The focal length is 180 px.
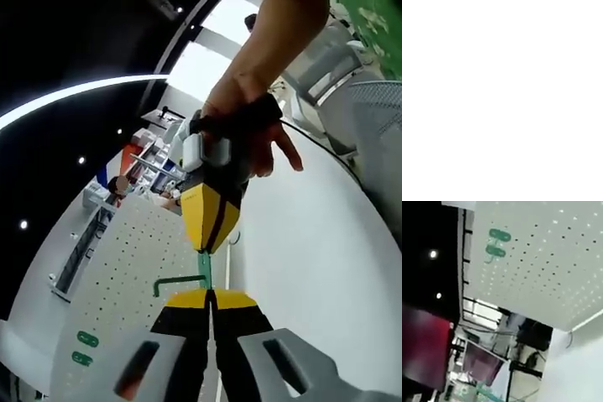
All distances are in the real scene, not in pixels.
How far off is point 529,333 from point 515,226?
8.316 feet

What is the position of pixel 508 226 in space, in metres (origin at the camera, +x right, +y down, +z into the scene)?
(0.011, -0.145, 0.325)

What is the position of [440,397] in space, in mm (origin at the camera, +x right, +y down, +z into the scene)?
(-2312, 3435, 5692)

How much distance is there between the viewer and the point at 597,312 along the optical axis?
45.0 cm

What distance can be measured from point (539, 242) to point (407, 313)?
66.3cm

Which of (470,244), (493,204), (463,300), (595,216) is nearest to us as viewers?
(595,216)

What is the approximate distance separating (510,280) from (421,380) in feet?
3.103

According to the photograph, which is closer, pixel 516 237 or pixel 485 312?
pixel 516 237

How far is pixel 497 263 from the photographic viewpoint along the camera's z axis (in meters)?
0.428

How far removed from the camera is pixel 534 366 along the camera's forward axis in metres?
3.099

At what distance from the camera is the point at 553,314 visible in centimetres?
53.6

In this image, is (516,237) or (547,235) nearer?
(547,235)

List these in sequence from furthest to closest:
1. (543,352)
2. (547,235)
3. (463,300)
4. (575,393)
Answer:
(463,300) > (543,352) > (575,393) > (547,235)

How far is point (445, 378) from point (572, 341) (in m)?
0.762

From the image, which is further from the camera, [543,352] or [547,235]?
[543,352]

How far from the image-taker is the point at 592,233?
0.902ft

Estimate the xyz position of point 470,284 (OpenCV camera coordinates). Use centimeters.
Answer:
(-9.7, -5.3, 54.2)

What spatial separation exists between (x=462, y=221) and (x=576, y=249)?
156.91 inches

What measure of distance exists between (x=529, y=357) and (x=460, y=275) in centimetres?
315.3

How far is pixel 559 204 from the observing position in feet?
0.830

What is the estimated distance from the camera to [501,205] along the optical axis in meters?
0.288

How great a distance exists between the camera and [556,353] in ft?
2.090

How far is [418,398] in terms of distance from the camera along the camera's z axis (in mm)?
4572
